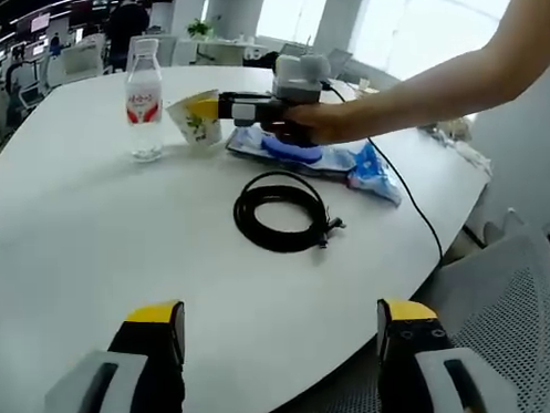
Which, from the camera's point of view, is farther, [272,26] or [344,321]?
[272,26]

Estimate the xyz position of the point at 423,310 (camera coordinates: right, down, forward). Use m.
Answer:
(0.068, 0.048, 0.084)

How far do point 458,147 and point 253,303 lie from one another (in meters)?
1.325

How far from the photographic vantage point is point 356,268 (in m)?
0.244

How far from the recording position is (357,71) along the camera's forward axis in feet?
7.739

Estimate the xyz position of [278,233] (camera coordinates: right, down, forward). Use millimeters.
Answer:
(4, 28, 246)

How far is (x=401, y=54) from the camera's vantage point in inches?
73.24

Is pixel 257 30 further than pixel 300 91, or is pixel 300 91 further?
pixel 257 30

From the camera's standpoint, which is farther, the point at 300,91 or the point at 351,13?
the point at 351,13

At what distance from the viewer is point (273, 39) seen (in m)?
3.379

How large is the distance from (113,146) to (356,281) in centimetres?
41.6

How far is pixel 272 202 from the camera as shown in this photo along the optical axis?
297 millimetres

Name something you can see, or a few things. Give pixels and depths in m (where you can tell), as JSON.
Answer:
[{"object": "coiled black cable", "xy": [281, 216]}, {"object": "water bottle", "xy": [143, 100]}, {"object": "white desk", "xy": [96, 230], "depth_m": 0.200}]

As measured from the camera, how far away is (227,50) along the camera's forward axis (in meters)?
3.102

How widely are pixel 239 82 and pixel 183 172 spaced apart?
60.1 cm

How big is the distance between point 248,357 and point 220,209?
166 millimetres

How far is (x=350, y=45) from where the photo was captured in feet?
7.509

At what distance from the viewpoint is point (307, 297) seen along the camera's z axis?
20.6cm
